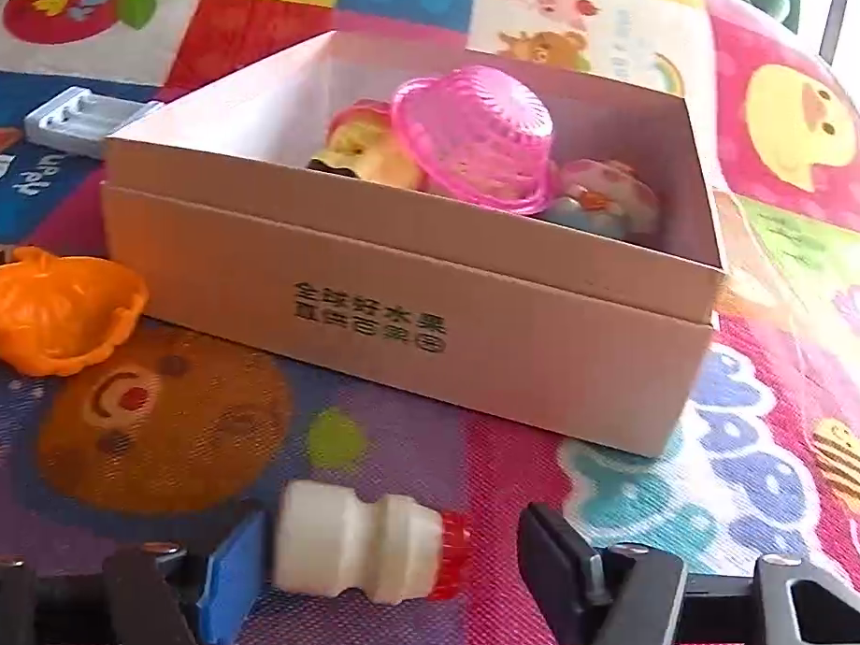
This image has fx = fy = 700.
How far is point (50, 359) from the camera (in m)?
0.207
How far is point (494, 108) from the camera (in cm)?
27.6
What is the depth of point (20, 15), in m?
0.438
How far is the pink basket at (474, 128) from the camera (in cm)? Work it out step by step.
True size ≈ 6.4 cm
Opposite edges: (398, 137), (551, 140)
Size in pixels = √((551 - 398)² + (140 - 137)²) = 153 px
Depth = focal length · true size / size in pixels = 700 · 6.4 / 153 = 29.3 cm
